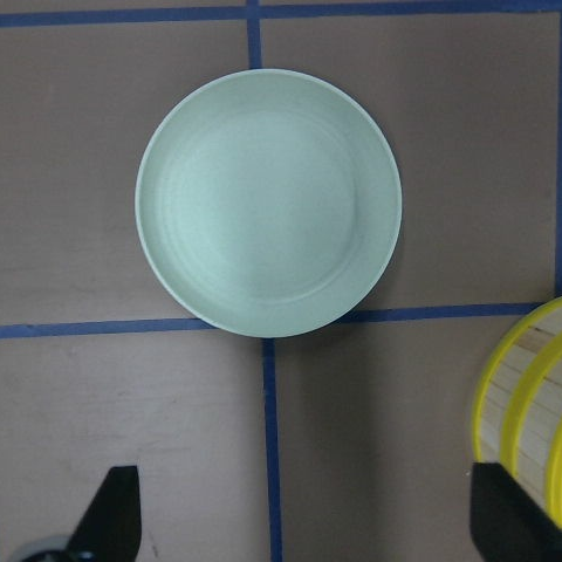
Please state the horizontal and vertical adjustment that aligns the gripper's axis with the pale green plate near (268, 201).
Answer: Left: 0.5 cm, up: 9.3 cm.
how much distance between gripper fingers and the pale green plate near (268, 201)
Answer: 29.3 cm.
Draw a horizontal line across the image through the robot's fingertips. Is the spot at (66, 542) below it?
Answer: Yes.
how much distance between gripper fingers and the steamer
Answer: 26.1 cm.
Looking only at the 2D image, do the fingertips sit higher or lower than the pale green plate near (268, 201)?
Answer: Lower.
